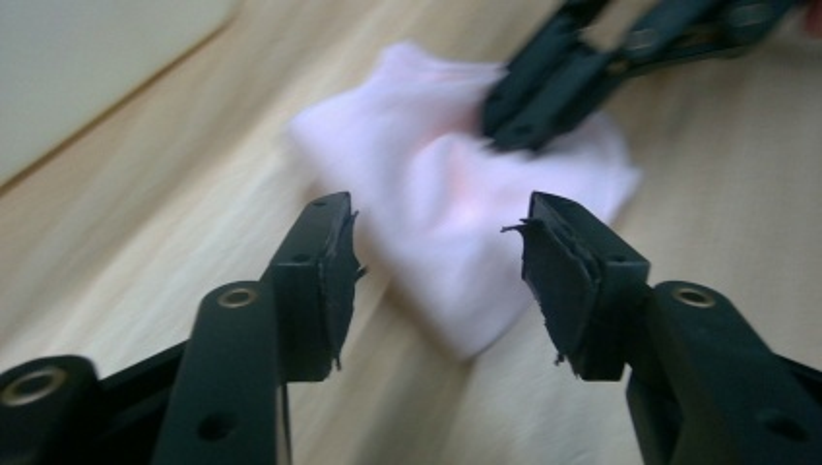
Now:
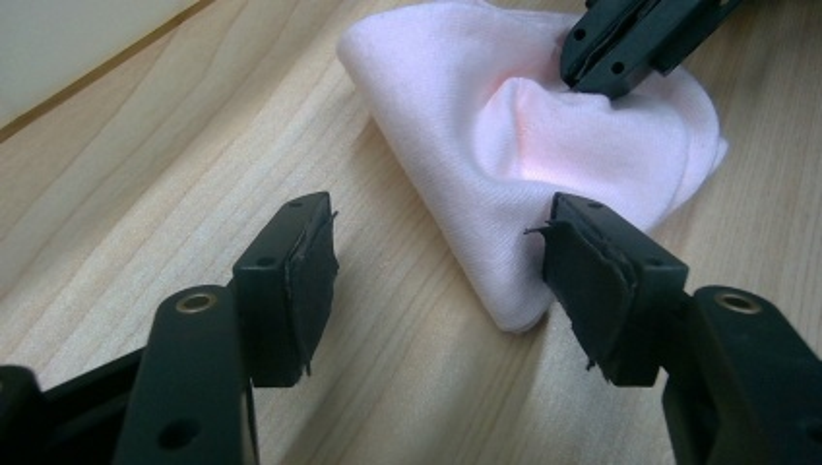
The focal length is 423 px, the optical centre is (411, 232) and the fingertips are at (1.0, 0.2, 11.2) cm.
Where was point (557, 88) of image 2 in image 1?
[480, 144]
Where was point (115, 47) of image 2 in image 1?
[98, 108]
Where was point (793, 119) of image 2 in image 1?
[707, 152]
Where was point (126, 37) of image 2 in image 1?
[108, 98]
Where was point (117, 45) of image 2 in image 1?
[99, 106]
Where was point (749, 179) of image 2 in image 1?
[665, 209]
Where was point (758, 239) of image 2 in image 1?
[674, 263]
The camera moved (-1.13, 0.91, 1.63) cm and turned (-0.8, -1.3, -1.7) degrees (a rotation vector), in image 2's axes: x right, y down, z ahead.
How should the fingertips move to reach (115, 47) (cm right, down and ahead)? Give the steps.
In image 1: (98, 108)
Lens distortion: small
Corrected for the turn = (98, 108) rotated by (0.8, 1.3, 1.7) degrees = (115, 95)
Shift in y = 95 - 47 = 48 px
Pixels from centre = 95 - 232 = -137 px
Depth = (focal length * move down - pixels from centre * move ahead) / shift = (423 * 0.91 - (-137) * 1.63) / 48 = (384.93 - (-223.31)) / 48 = 608.24 / 48 = 12.7 cm
Right of the camera = (x - centre x) * depth / focal length = (115 - 411) * 12.7 / 423 = -8.9 cm
Down from the camera = (y - centre y) * depth / focal length = (47 - 232) * 12.7 / 423 = -5.6 cm
Offset = (right, down, depth) - fingertips = (-8.9, -5.6, 12.7) - (1.0, 0.2, 11.2) = (-9.9, -5.8, 1.5) cm
Would the fingertips close on that exact spot? no
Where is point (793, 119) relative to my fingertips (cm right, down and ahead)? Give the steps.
In image 1: (707, 152)
Lens distortion: small
Corrected for the turn = (707, 152) rotated by (0.8, 1.3, 1.7) degrees = (725, 154)
Shift in x = 725 - 793 = -68 px
Pixels from centre = 725 - 411 = 314 px
Depth = (focal length * move right - pixels from centre * move ahead) / shift = (423 * (-1.13) - 314 * 1.63) / (-68) = (-477.99 - 511.82) / (-68) = -989.81 / (-68) = 14.6 cm
Right of the camera ~ 13.4 cm
Down from the camera ~ -4.0 cm
Offset = (right, down, depth) - fingertips = (13.4, -4.0, 14.6) - (1.0, 0.2, 11.2) = (12.4, -4.2, 3.4) cm
Would the fingertips close on that exact spot? no
